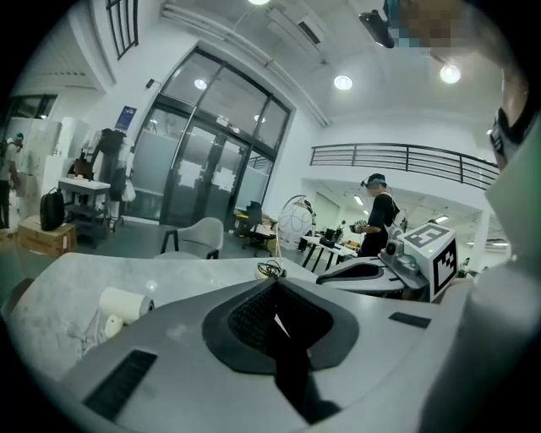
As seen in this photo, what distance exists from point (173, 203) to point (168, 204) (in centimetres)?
11.3

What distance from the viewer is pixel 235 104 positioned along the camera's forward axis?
102.60 inches

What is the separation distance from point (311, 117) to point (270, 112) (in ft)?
5.371

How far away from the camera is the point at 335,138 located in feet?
12.188

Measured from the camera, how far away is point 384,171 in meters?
2.533

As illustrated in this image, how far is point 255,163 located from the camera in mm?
3504

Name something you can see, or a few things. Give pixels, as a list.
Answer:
- dryer (125, 304)

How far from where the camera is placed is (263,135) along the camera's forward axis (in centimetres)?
337.2

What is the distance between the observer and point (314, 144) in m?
4.295

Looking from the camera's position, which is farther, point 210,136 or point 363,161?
point 363,161

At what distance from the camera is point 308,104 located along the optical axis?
3366 millimetres

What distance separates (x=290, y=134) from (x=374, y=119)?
272.0 centimetres

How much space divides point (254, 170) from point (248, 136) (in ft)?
3.077

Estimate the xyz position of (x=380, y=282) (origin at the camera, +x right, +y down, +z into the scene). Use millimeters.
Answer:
(129, 80, 117)

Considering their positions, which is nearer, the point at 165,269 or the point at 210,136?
the point at 165,269

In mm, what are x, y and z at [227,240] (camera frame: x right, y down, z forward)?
(-1077, 580, 2875)

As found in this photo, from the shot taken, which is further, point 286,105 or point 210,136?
point 286,105

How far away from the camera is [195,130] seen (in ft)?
7.435
